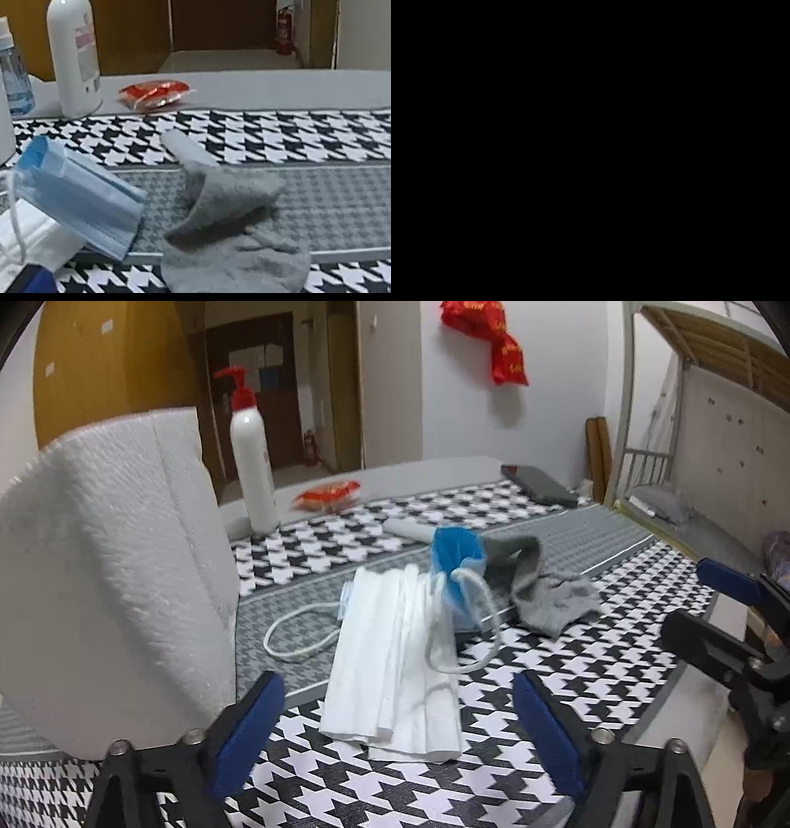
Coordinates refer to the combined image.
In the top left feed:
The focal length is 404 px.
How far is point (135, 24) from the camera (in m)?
2.662
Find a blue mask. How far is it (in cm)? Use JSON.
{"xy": [78, 198], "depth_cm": 21.1}
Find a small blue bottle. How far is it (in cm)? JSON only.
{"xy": [15, 74], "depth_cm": 46.5}
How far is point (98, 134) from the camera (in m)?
0.408
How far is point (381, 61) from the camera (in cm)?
142.4
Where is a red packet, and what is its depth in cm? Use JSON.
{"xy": [156, 93], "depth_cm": 44.9}
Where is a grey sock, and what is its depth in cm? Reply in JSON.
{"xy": [235, 238], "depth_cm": 23.9}
